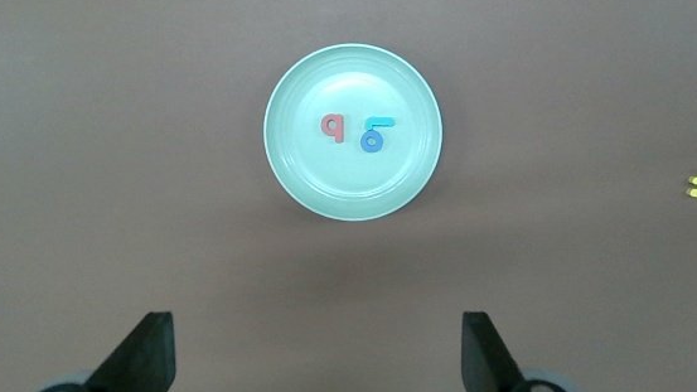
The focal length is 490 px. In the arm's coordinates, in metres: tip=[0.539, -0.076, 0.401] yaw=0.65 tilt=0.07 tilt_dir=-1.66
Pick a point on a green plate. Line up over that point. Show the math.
Green plate: pixel (353, 122)
Going straight down, the gripper lands at: (357, 143)
Offset right in the picture ≈ -0.005 m
Offset up in the picture ≈ 0.024 m
Picture right, in the arm's axes = (cos(yaw), sin(yaw)) = (cos(0.65), sin(0.65)) = (0.796, 0.605)
Picture up, in the arm's axes = (-sin(yaw), cos(yaw)) = (-0.605, 0.796)
Move = offset right · picture right + offset up · picture up = -0.005 · (0.796, 0.605) + 0.024 · (-0.605, 0.796) = (-0.018, 0.016) m
Goal = tip + move = (0.539, -0.076) + (-0.018, 0.016) = (0.521, -0.060) m
Distance to move = √((-0.018)² + 0.016²) = 0.024 m
Lined up before the move (within 0.02 m)? 0.024 ≥ 0.02, so no
